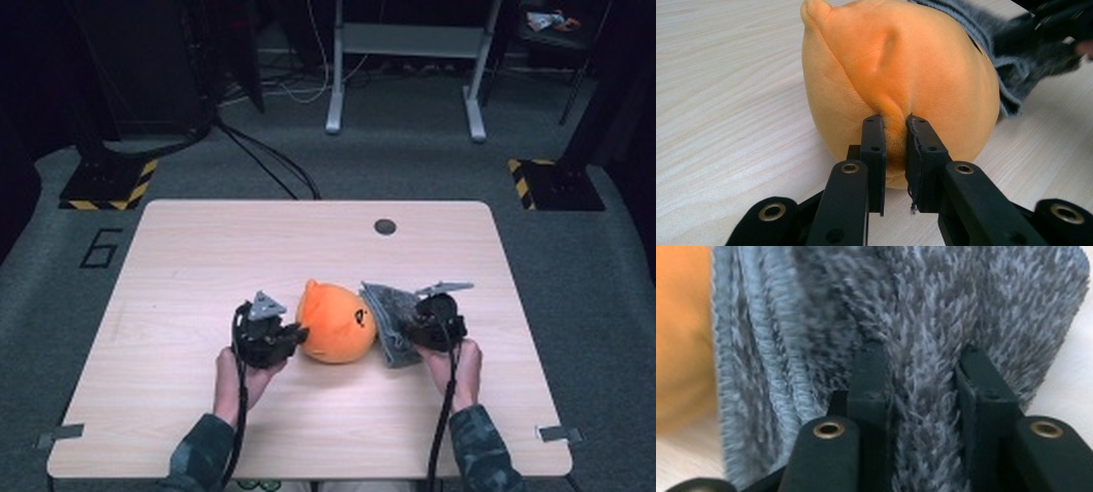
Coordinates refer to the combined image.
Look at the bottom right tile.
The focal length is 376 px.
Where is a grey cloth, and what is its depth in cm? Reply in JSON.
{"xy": [899, 301], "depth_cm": 9.1}
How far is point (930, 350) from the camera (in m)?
0.09
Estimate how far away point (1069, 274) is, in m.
0.12
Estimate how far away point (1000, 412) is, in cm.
7.2
